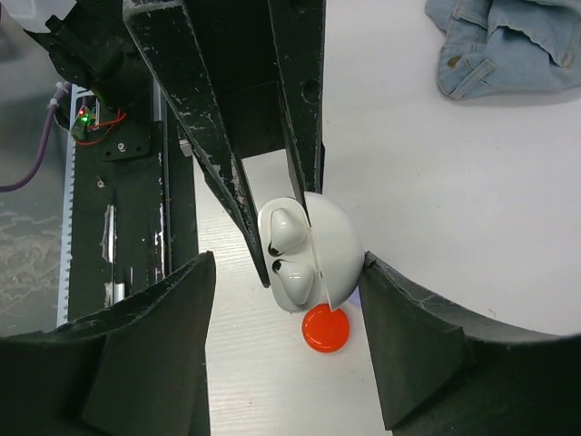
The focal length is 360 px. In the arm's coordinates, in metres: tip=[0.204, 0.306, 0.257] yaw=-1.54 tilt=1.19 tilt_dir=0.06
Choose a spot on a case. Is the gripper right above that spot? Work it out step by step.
Case: at (318, 259)
Going straight down, the gripper lands at: (286, 259)
Error right in the image ~ 0.013 m
Error up in the image ~ -0.002 m
Image right, in the arm's axes = (cos(yaw), sin(yaw)) = (cos(-1.54), sin(-1.54)) = (0.031, -1.000)
Image up, in the arm's axes = (-sin(yaw), cos(yaw)) = (1.000, 0.031)
Move = error right * image right + error up * image up = 0.013 * (0.031, -1.000) + (-0.002) * (1.000, 0.031) = (-0.002, -0.013) m
New position = tip + move = (0.204, 0.306) + (-0.002, -0.013) = (0.202, 0.293) m
Distance to move = sqrt((-0.002)**2 + (-0.013)**2) = 0.013 m
Lined up (within 0.02 m)? 0.013 < 0.02, so yes
